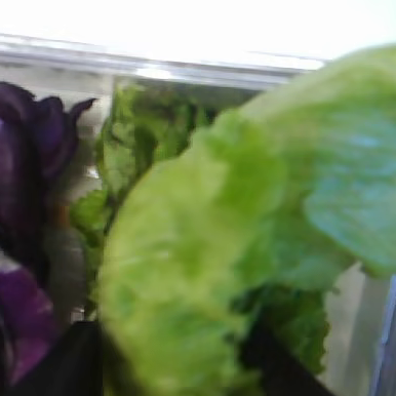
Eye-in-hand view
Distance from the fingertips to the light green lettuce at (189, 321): 38 mm.
